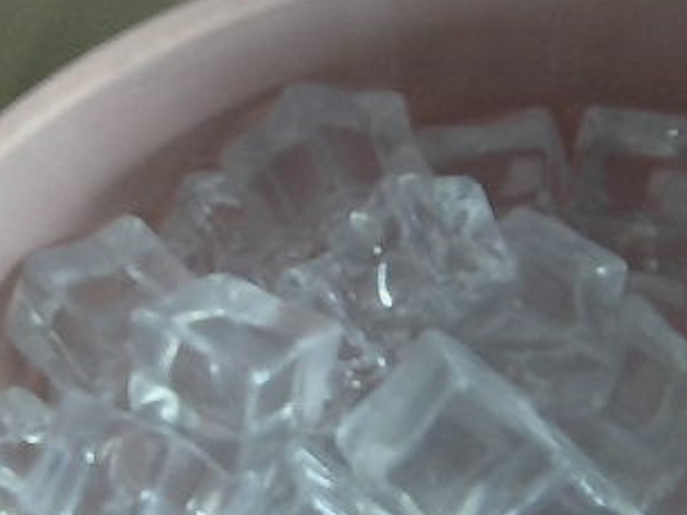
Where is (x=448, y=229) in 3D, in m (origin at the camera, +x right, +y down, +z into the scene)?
(0.016, -0.004, 0.160)

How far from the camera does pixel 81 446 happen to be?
15.3cm

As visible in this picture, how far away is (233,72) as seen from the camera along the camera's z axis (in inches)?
5.27

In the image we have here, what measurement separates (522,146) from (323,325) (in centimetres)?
4.5

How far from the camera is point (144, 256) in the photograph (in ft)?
0.54

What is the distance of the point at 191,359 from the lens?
0.15 meters

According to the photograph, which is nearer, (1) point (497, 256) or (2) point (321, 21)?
(2) point (321, 21)

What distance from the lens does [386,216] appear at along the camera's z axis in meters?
0.16

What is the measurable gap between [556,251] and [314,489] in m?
0.05

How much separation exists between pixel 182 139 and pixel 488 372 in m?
0.06

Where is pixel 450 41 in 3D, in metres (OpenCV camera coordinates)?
(0.015, -0.030, 0.147)

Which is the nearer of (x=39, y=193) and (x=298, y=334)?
(x=39, y=193)

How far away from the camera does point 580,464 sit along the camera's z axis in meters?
0.17

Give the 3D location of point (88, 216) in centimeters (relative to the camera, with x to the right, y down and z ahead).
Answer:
(-4.0, -0.7, 16.0)

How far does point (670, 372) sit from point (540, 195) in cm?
3.6

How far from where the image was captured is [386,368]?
0.16 m

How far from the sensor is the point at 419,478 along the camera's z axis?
159 mm

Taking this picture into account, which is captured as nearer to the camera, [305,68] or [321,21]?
[321,21]

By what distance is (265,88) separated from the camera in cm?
15.3

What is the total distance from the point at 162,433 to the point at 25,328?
0.03m

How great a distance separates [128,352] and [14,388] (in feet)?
0.07
